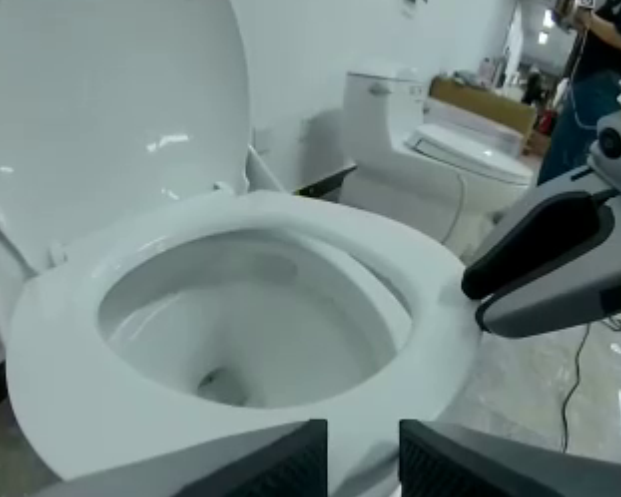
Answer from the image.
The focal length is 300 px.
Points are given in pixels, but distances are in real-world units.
| measured distance the spot at 580,406 to the spot at 162,200 | 45.1 in |
| measured distance the spot at 438,4 to the spot at 122,230 | 86.6 in |
| measured distance the spot at 490,114 to the spot at 268,154 | 67.3 in |
| the spot at 122,230 observed depth | 14.2 in |
| estimated depth of the spot at 162,200 | 16.3 in |
| depth at the spot at 438,4 | 61.2 in |
| which nearer the spot at 580,406 or the spot at 238,86 | the spot at 238,86 |
